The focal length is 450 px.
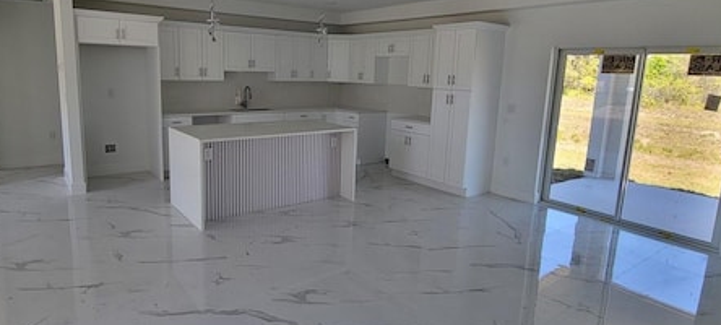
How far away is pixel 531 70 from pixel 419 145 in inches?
64.8

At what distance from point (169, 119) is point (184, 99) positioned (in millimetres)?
810

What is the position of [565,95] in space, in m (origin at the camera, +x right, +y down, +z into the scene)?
(2.29, -0.77, 5.21)

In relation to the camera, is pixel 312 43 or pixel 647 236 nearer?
pixel 647 236

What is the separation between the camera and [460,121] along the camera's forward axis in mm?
5550

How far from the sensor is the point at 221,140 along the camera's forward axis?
404 centimetres

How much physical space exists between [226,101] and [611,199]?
5280 mm

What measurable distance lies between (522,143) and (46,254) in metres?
5.00

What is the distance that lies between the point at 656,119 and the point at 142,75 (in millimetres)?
6054

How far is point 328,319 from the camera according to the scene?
2.80 metres

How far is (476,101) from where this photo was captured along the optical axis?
5465 millimetres

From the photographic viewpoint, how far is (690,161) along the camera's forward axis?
444 cm

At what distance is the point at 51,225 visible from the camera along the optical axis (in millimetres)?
3958

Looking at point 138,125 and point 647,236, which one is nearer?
point 647,236

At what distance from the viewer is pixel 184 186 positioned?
4384 millimetres

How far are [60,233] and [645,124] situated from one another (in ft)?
18.4

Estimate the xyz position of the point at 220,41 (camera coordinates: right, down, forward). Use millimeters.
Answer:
(-2022, -1730, 6155)

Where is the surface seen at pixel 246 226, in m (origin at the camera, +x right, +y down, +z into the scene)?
(-1.11, 0.61, 4.22)

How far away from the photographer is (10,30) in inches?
219

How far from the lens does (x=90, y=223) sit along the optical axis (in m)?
4.05

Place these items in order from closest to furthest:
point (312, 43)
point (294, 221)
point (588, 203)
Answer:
point (294, 221), point (588, 203), point (312, 43)

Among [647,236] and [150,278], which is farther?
[647,236]

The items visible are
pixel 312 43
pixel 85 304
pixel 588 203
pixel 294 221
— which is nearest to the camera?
pixel 85 304
